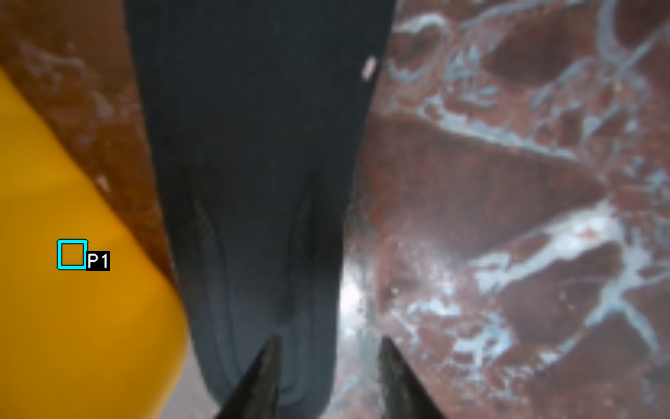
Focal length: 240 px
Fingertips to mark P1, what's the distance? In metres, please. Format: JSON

{"result_m": 0.091}

